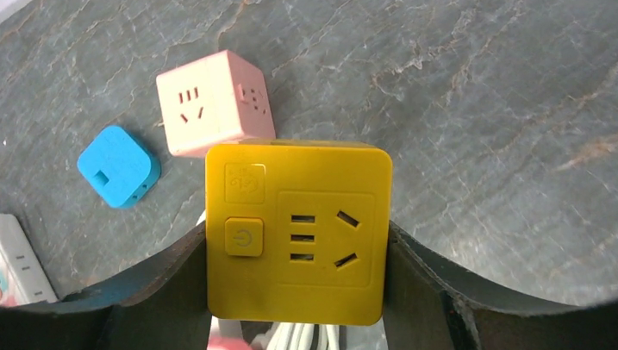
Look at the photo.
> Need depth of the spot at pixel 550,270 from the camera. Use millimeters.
239 millimeters.
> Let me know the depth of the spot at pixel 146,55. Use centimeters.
33.6 centimeters.
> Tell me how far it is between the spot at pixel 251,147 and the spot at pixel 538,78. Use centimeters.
21.6 centimeters.
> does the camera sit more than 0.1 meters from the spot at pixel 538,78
Yes.
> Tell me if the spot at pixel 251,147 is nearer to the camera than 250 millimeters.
Yes.
